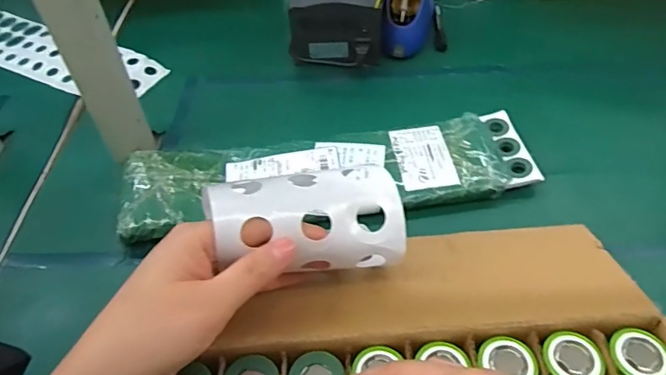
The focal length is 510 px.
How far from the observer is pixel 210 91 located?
0.75 m

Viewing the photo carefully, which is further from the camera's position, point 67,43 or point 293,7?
point 293,7

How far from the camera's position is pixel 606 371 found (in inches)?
11.05

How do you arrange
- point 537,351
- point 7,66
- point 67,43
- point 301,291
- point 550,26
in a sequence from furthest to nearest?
1. point 550,26
2. point 7,66
3. point 67,43
4. point 301,291
5. point 537,351

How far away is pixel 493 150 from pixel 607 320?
0.31 metres

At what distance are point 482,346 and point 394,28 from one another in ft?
1.75

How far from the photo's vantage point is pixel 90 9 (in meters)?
0.49

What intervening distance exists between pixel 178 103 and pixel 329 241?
49.8cm

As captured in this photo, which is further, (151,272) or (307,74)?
(307,74)

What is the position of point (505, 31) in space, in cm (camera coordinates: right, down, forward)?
(27.4, -24.6, 80.0)

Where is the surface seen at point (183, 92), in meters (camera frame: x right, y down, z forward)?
(-0.215, -0.135, 0.725)

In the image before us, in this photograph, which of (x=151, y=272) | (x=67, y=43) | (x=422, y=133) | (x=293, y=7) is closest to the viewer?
(x=151, y=272)

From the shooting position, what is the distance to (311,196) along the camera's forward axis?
300 mm

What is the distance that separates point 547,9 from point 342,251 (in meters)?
0.73

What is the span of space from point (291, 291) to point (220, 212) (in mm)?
80

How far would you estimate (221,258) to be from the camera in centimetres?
27.7

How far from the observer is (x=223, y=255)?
0.28 metres

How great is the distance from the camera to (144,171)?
1.830ft

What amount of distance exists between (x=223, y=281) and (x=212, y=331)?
0.03 meters

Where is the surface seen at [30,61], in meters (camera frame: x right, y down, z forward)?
(-0.456, -0.189, 0.762)

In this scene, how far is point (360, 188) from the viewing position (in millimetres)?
307

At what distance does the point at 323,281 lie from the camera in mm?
335
